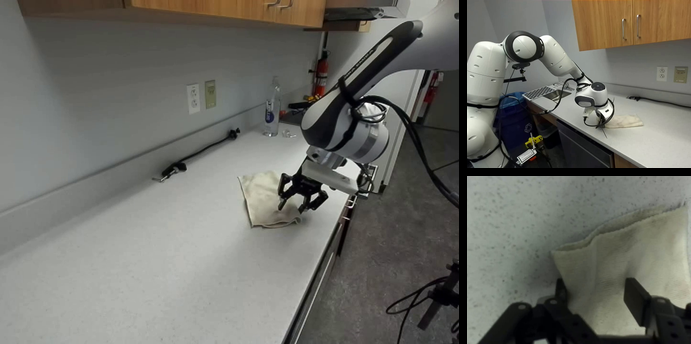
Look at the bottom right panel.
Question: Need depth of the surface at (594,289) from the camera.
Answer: ~0.188 meters.

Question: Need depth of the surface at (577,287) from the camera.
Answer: ~0.179 meters.

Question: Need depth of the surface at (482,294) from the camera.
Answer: ~0.142 meters.

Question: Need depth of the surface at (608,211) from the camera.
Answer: ~0.178 meters.

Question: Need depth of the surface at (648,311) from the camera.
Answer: ~0.133 meters.

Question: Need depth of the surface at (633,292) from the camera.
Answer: ~0.155 meters.

